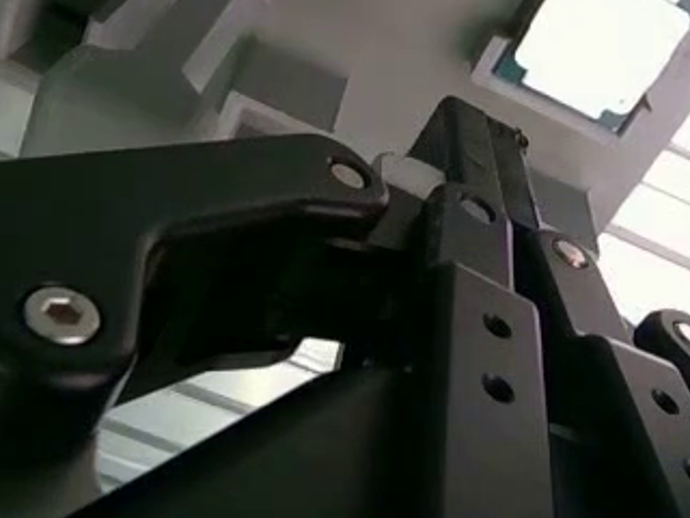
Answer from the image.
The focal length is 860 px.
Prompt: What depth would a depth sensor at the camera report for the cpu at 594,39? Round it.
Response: That's 0.25 meters.

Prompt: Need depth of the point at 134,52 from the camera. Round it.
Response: Somewhere near 0.16 meters.

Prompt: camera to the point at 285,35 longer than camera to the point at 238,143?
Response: yes

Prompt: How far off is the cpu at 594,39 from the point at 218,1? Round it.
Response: Roughly 0.12 meters.

